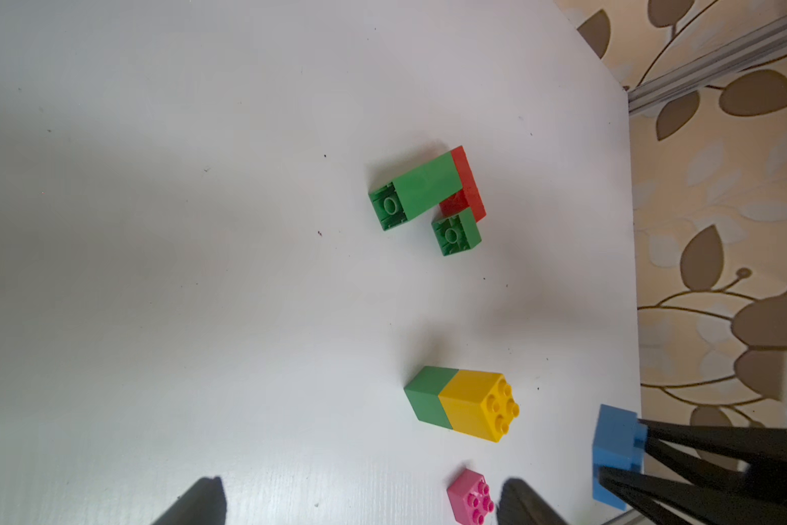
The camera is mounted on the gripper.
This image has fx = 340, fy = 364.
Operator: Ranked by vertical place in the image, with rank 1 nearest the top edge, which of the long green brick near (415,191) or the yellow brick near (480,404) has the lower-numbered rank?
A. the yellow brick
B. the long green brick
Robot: B.
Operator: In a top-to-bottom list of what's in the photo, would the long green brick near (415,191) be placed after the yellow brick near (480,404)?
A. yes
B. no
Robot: B.
